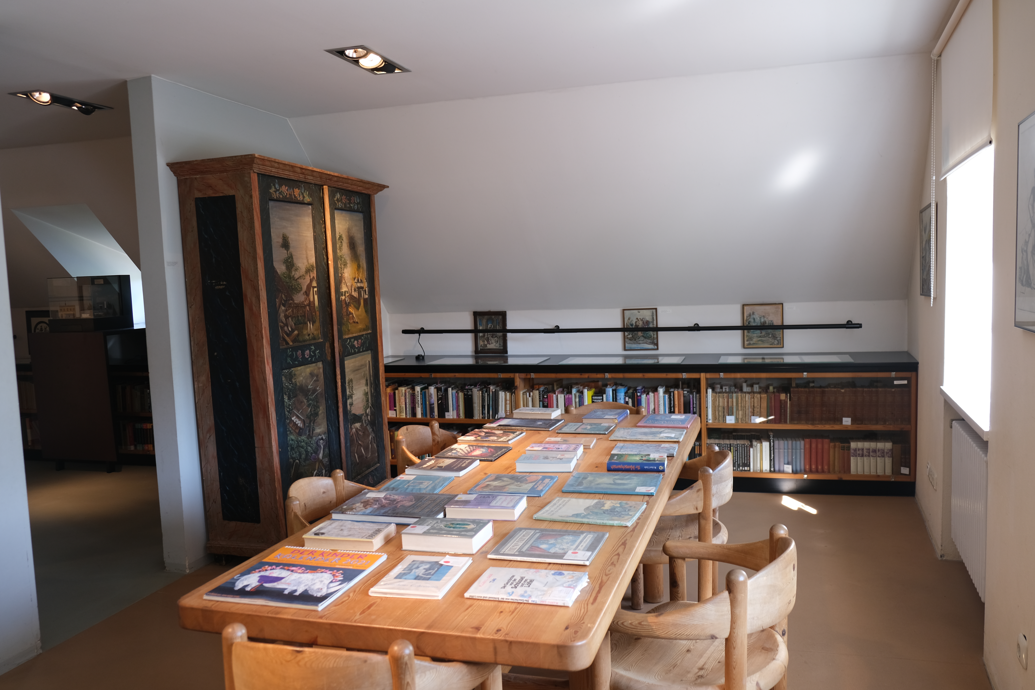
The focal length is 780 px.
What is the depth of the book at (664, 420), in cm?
383.9
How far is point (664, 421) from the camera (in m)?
3.832
